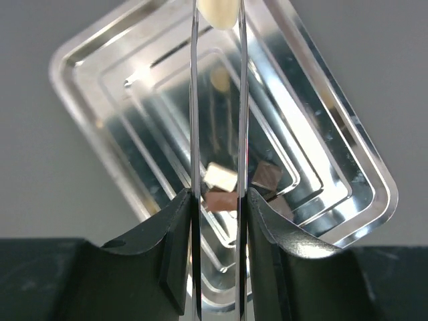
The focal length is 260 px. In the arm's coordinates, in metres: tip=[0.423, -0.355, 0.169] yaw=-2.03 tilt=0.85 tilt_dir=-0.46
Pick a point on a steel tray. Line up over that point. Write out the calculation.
Steel tray: at (120, 87)
Spot straight below the gripper: (220, 176)
Error right in the picture ≈ -0.111 m
Error up in the picture ≈ 0.098 m
Picture right, in the arm's axes = (cos(yaw), sin(yaw)) = (cos(-2.03), sin(-2.03)) = (-0.443, -0.896)
Picture up, in the arm's axes = (-sin(yaw), cos(yaw)) = (0.896, -0.443)
Move = error right * picture right + error up * picture up = -0.111 * (-0.443, -0.896) + 0.098 * (0.896, -0.443) = (0.137, 0.056) m
Goal = tip + move = (0.423, -0.355) + (0.137, 0.056) = (0.560, -0.299) m
Distance to move = sqrt(0.137^2 + 0.056^2) = 0.148 m
Lined up already (within 0.02 m)? 0.148 >= 0.02, so no
